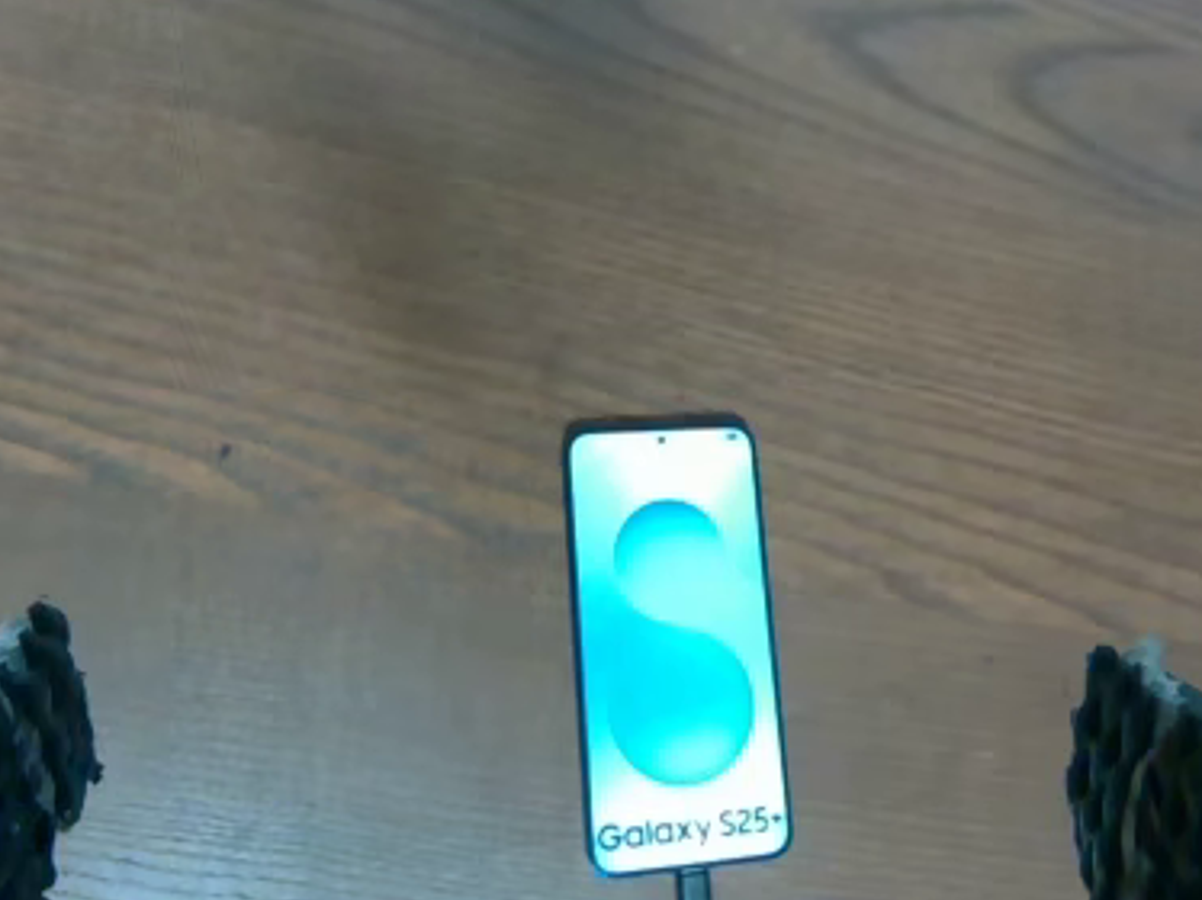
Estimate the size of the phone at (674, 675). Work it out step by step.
Actual size ≈ 15.9 cm
Edges: (650, 420), (693, 865)
Apparent size = √((693 - 650)² + (865 - 420)²) = 447 px
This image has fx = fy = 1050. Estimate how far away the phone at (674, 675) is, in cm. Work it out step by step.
Depth = focal length · actual size / apparent size = 1050 · 15.9 / 447 = 37.3 cm
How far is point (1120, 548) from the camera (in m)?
0.44
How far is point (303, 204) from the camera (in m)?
0.40
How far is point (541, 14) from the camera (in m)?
0.44
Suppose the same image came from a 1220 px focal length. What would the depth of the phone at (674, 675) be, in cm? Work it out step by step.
Depth = focal length · actual size / apparent size = 1220 · 15.9 / 447 = 43.4 cm
